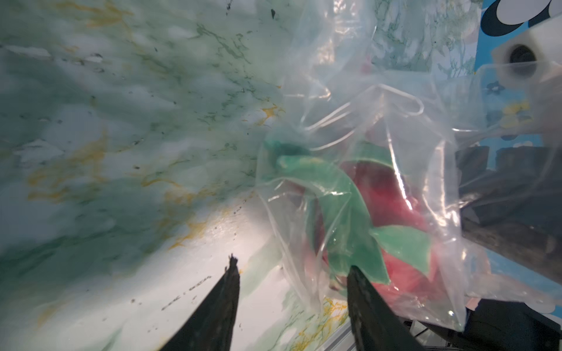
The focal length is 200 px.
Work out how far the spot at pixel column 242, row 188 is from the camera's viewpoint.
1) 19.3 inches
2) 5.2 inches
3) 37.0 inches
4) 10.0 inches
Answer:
2) 5.2 inches
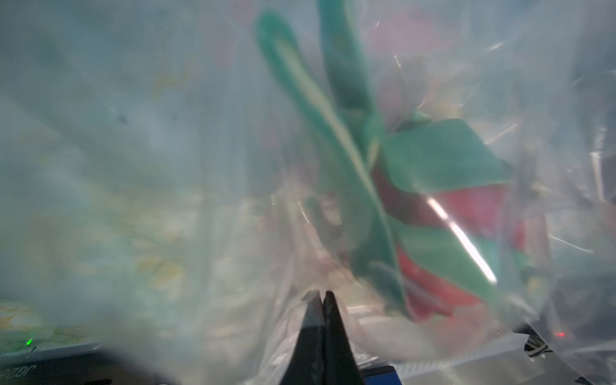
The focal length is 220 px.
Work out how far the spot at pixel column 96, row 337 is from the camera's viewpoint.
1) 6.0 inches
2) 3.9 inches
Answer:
1) 6.0 inches
